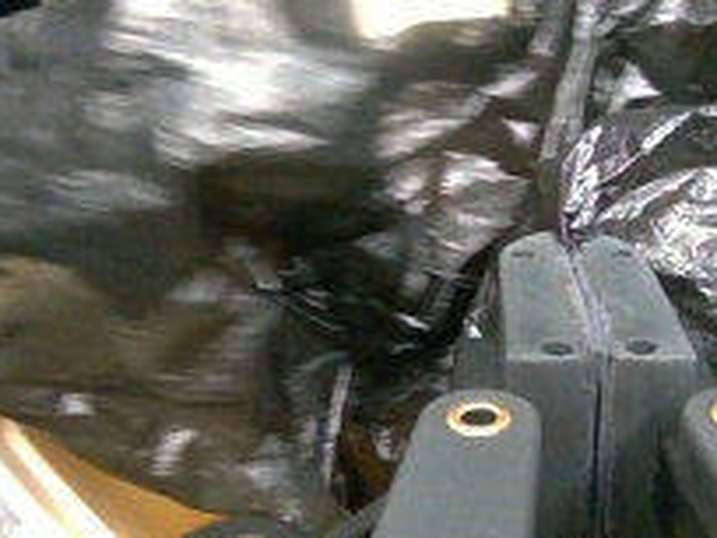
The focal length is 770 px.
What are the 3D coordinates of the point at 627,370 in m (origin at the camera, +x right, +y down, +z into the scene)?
(0.028, 0.010, 0.075)

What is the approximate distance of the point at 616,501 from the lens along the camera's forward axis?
0.078 meters

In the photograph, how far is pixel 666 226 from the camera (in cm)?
12.5

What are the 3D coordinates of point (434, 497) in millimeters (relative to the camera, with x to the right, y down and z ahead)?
(6, 18, 61)

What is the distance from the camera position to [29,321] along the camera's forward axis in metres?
0.126

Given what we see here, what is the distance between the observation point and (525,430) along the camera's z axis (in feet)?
0.219

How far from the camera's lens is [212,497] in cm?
13.7

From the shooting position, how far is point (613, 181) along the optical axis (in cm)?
13.7

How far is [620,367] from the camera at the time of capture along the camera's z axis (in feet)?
0.246

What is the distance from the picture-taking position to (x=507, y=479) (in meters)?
0.061

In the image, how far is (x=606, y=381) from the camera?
0.252 ft

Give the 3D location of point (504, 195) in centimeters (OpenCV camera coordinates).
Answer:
(3.0, -1.5, 15.2)

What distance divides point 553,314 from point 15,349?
0.283 ft
